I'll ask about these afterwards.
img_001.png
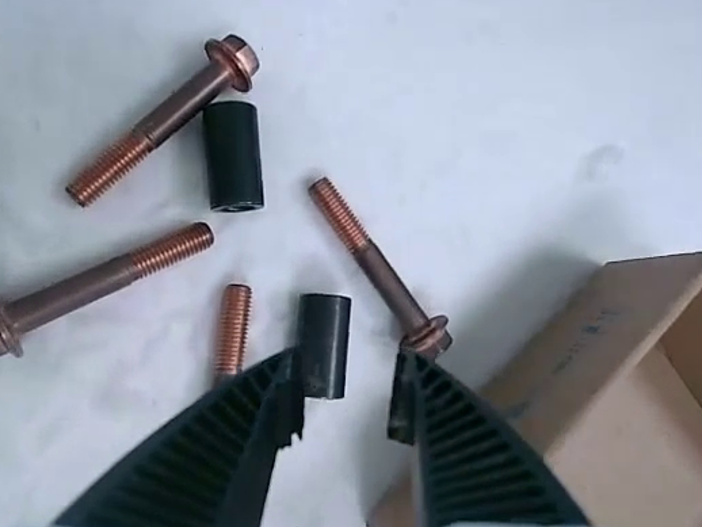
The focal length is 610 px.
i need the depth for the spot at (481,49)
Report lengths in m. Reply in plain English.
The camera's distance to the spot at (481,49) comes out to 0.250 m.
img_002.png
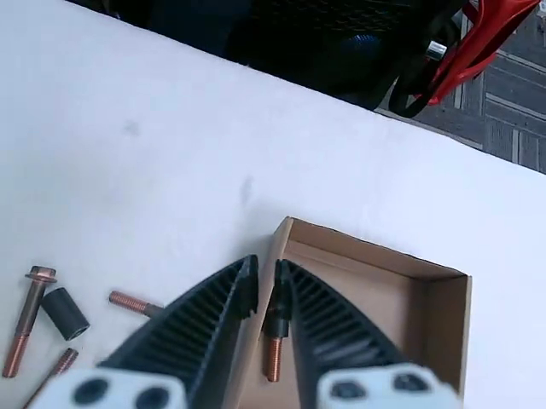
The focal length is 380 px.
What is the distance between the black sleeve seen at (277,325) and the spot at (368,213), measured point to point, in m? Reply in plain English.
The direct distance between the black sleeve seen at (277,325) and the spot at (368,213) works out to 0.127 m.
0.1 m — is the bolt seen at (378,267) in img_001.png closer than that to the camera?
No.
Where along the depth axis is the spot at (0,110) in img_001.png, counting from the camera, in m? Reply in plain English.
The spot at (0,110) in img_001.png sits 0.180 m from the camera.
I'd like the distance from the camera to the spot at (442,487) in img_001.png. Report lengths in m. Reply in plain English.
The depth of the spot at (442,487) in img_001.png is 0.089 m.
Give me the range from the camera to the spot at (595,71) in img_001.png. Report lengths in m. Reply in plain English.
The depth of the spot at (595,71) in img_001.png is 0.273 m.
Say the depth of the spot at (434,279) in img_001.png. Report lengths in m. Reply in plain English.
The spot at (434,279) in img_001.png has a depth from the camera of 0.234 m.
